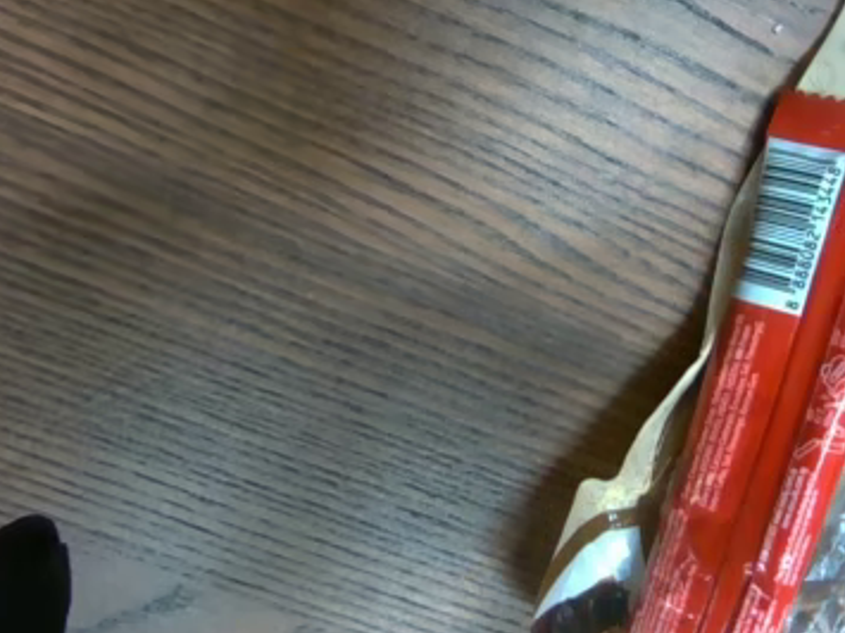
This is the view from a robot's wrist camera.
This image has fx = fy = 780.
So if the red bar wrapper at [836, 248] were to go to where the barcode at [805, 167] is, what's that move in the camera's left/right, up/down and forward/back? Answer in mm.
left: 4 millimetres, up: 16 millimetres, forward: 4 millimetres
I'm curious, is the barcode wider than 24 millimetres?
(A) Yes
(B) No
B
